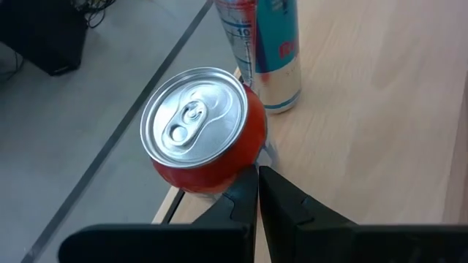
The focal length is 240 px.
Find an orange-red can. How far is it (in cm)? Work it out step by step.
Location: (205, 139)
Endpoints: (150, 156), (261, 103)
Size in pixels = sqrt((261 - 150)^2 + (156 - 103)^2) = 123 px
Real size: about 5.8 cm
Depth = focal length * real size / size in pixels = 240 * 5.8 / 123 = 11.3 cm
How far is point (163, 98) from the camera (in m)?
0.121
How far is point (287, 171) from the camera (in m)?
0.211
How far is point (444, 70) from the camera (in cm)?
21.4
